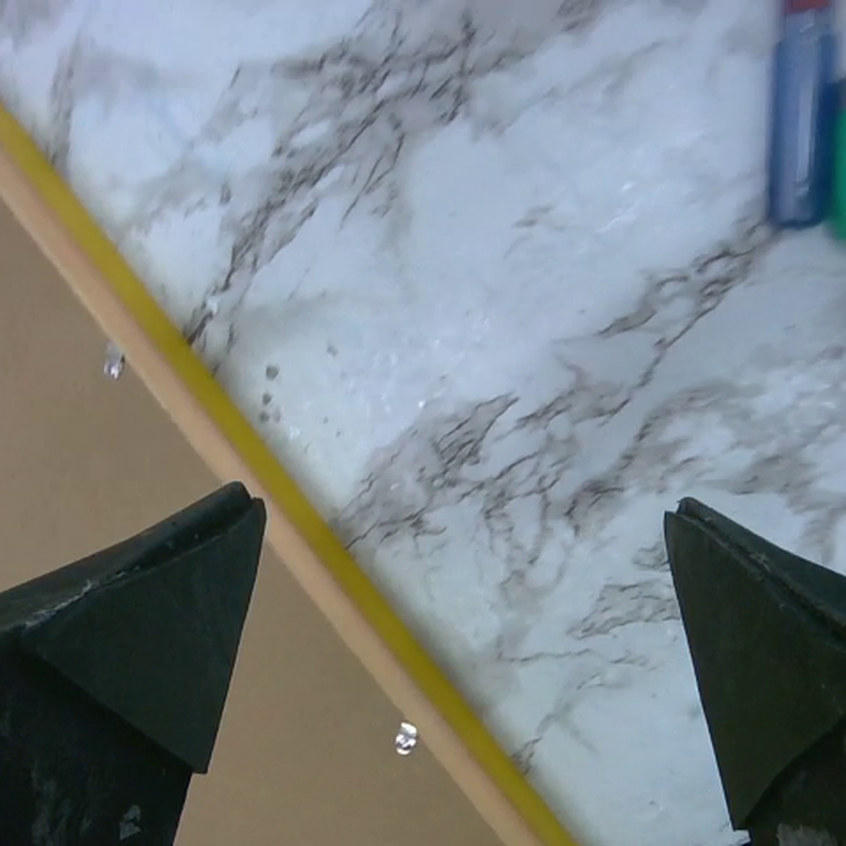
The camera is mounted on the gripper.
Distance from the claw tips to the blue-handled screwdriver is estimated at 180 mm.
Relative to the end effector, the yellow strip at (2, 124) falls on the left.
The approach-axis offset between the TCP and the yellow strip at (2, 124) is 191 mm.
